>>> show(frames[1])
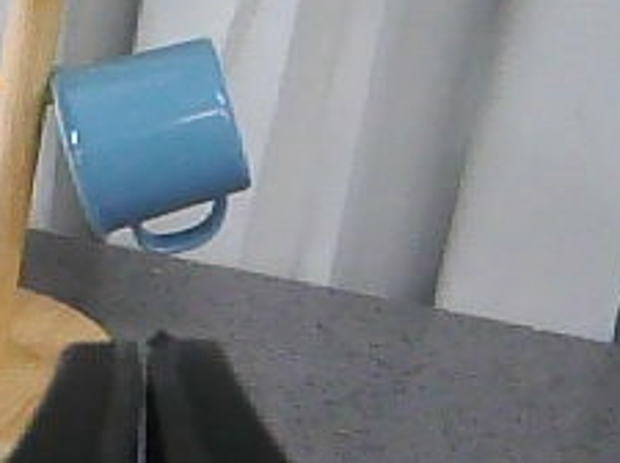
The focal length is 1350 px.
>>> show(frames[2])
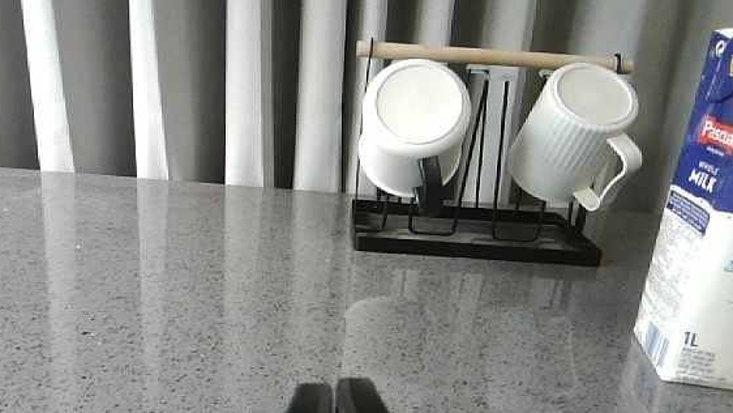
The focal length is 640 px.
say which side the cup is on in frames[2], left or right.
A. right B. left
A. right
